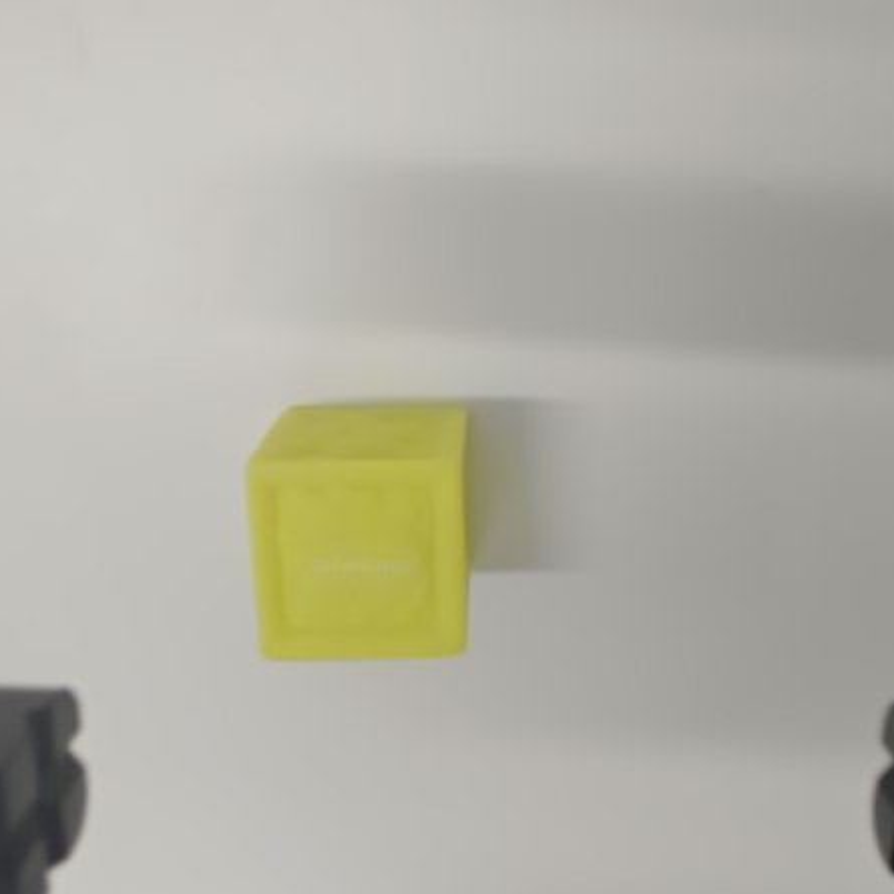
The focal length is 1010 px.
width of the yellow cube, in centimeters? Reply in plain English.

I'd say 5.4 cm.

Now determine: the plain white worktop or the yellow cube, which is farther from the camera? Reply in plain English.

The plain white worktop is further.

